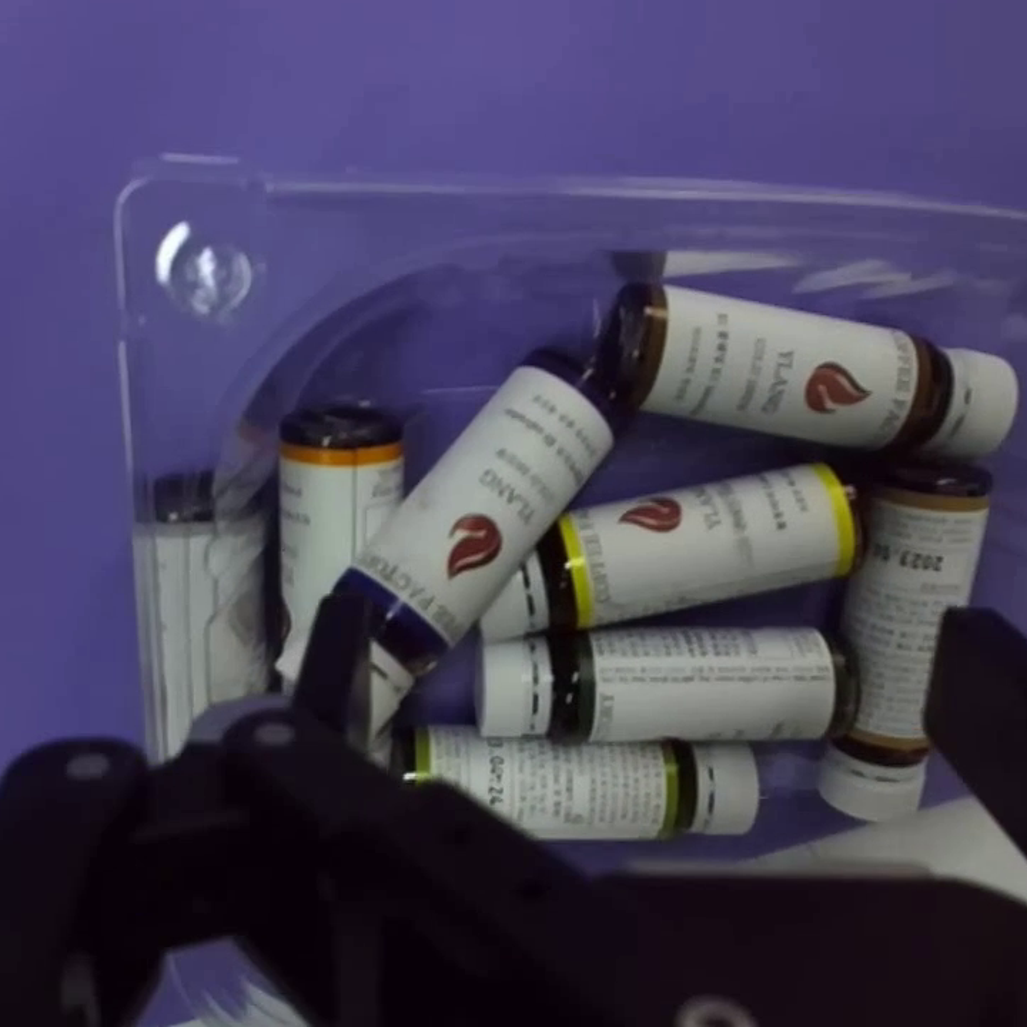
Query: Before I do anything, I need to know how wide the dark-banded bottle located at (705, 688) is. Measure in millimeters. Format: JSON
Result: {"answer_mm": 23}
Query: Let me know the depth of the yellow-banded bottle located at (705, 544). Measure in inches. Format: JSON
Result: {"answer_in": 7.9}
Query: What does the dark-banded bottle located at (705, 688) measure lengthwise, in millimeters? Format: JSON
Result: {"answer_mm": 77}
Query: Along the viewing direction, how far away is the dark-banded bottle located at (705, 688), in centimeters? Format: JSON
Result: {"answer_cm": 21.1}
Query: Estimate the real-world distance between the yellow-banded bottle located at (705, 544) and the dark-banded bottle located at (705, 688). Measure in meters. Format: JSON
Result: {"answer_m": 0.031}
